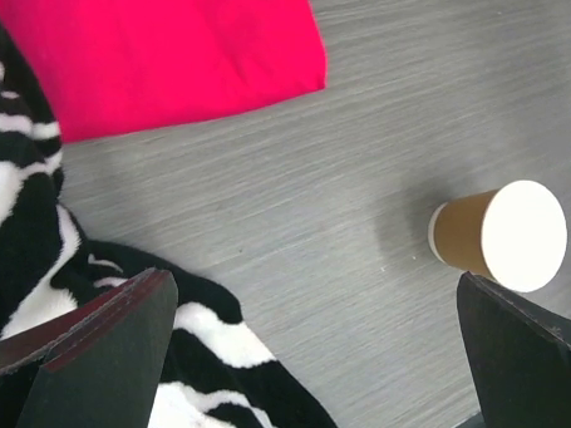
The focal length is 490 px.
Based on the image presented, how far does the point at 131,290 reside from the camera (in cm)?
12.5

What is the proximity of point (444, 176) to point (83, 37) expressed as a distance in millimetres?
321

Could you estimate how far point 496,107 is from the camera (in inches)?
18.97

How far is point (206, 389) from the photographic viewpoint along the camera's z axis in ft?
1.007

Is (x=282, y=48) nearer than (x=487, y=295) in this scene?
No

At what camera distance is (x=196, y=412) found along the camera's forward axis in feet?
0.936

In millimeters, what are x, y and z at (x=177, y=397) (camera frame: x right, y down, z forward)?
(-60, 102, 278)

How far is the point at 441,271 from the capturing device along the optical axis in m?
0.457

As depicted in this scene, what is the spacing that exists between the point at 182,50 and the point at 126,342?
29.1cm

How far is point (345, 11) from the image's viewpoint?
0.429 m

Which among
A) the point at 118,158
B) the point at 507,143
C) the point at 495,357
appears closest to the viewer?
the point at 495,357

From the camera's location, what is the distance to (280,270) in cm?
40.6

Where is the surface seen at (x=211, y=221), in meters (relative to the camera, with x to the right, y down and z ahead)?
(-0.057, 0.006, 0.389)

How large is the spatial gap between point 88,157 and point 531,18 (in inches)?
17.85

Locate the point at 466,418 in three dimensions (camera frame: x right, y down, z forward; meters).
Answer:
(0.177, 0.201, 0.465)

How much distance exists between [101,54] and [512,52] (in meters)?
0.391

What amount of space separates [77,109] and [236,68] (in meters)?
0.115

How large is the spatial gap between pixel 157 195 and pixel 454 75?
0.980ft

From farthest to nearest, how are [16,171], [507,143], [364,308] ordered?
[507,143] → [364,308] → [16,171]

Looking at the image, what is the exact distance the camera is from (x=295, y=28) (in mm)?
386

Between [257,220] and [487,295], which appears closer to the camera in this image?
[487,295]

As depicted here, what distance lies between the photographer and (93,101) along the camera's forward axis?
34.3 centimetres

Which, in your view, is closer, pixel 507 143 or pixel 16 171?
pixel 16 171
